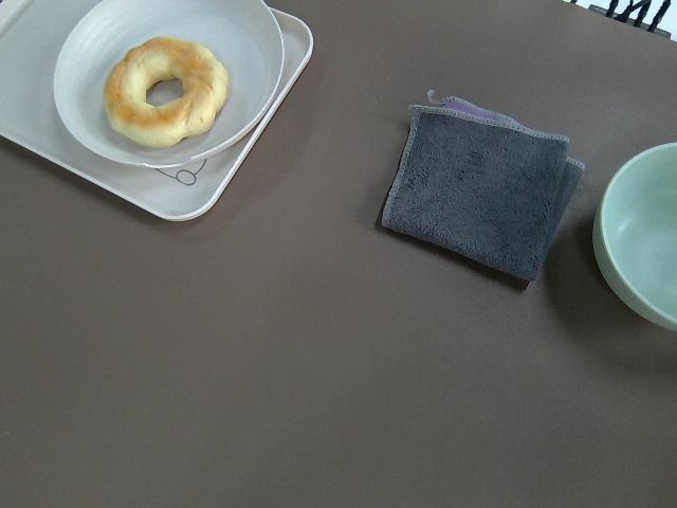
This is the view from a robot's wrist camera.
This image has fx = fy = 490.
**am i right that the spot at pixel (x=366, y=407) is further from camera than the spot at pixel (x=440, y=135)
(yes/no)**
No

**distance the spot at pixel (x=555, y=151) and the spot at pixel (x=655, y=215)
Tell me briefly.**
About 8.5cm, straight-line.

**I'd like to know the distance between the spot at pixel (x=440, y=135) and the spot at pixel (x=366, y=407). Tell me briefly.**
Close to 22.0cm.

**Estimate the distance from the camera to the spot at pixel (x=220, y=425). Answer in a sentence.**
It's about 34.2cm away.

**Would you say the spot at pixel (x=355, y=66) or the spot at pixel (x=530, y=328) is farther from the camera? Tell me briefly.**
Farther: the spot at pixel (x=355, y=66)

**What depth would a depth sensor at the camera report for the spot at pixel (x=555, y=151)? Tell me briefly.**
Somewhere near 38.6cm.

**From this vantage point, how far off is the spot at pixel (x=655, y=215)? Answer in a sentence.**
It's about 35.5cm away.

**The spot at pixel (x=220, y=425) from the spot at pixel (x=355, y=66), distance? Tell me briefly.**
Roughly 31.8cm.

